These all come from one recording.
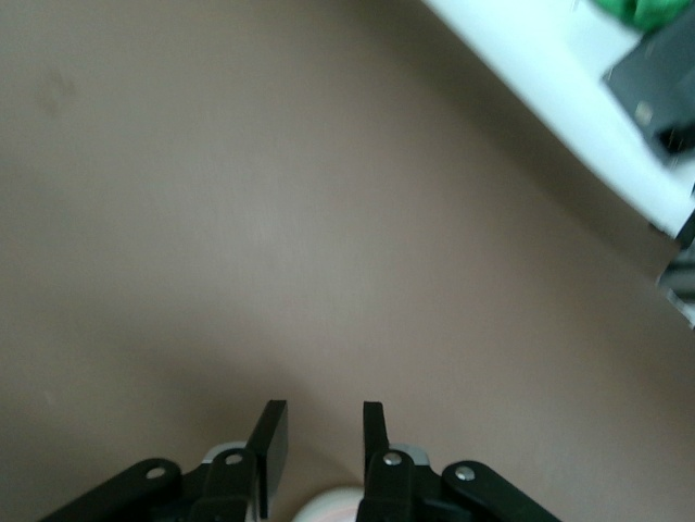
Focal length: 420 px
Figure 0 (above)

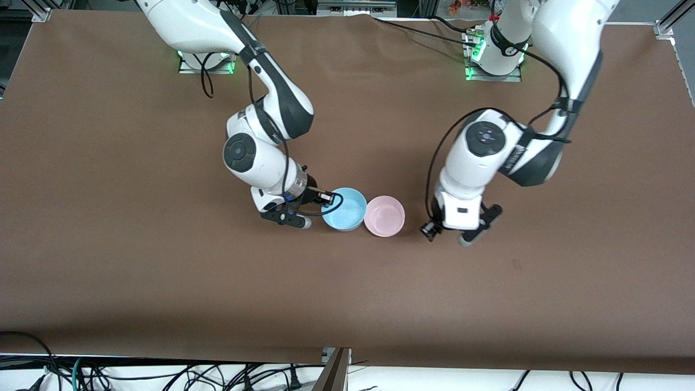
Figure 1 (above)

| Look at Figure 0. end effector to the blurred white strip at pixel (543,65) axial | 26 centimetres |
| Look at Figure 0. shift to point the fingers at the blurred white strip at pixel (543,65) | 20 centimetres right and 23 centimetres up |
